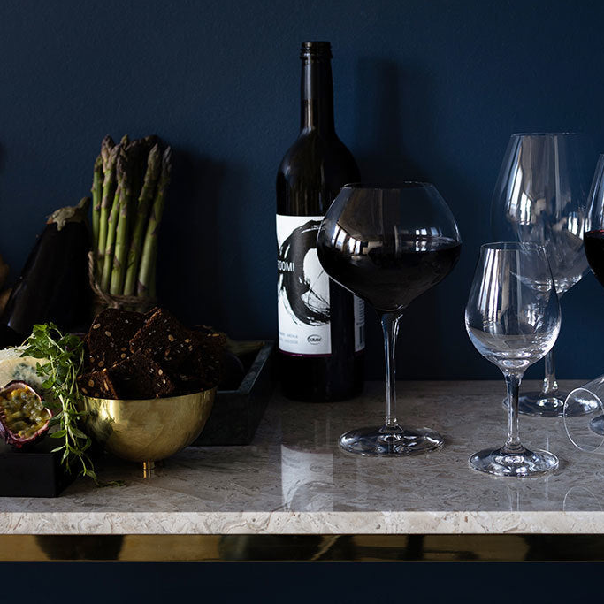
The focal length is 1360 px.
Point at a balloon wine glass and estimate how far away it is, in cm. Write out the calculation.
Pixel: (389, 279)
Opposite edges: (389, 184), (389, 454)
Apparent span = 454 - 184 = 270 px
Actual span ≈ 21.0 cm
Distance = focal length * actual span / apparent span = 1360 * 21.0 / 270 = 105.8 cm
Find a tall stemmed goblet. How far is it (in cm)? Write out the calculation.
Pixel: (547, 219)
Opposite edges: (545, 134), (547, 413)
Apparent span = sqrt((547 - 545)^2 + (413 - 134)^2) = 279 px
Actual span ≈ 23.5 cm
Distance = focal length * actual span / apparent span = 1360 * 23.5 / 279 = 114.6 cm
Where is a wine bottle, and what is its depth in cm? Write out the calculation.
Pixel: (300, 269)
Opposite edges: (310, 43), (318, 399)
Apparent span = sqrt((318 - 310)^2 + (399 - 43)^2) = 356 px
Actual span ≈ 30.7 cm
Distance = focal length * actual span / apparent span = 1360 * 30.7 / 356 = 117.3 cm
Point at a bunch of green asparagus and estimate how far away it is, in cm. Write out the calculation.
Pixel: (128, 214)
Opposite edges: (121, 295), (135, 140)
Apparent span = sqrt((135 - 121)^2 + (295 - 140)^2) = 156 px
Actual span ≈ 14.2 cm
Distance = focal length * actual span / apparent span = 1360 * 14.2 / 156 = 123.8 cm
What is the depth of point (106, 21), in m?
1.266
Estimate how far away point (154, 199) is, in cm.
124.3
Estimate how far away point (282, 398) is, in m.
1.198
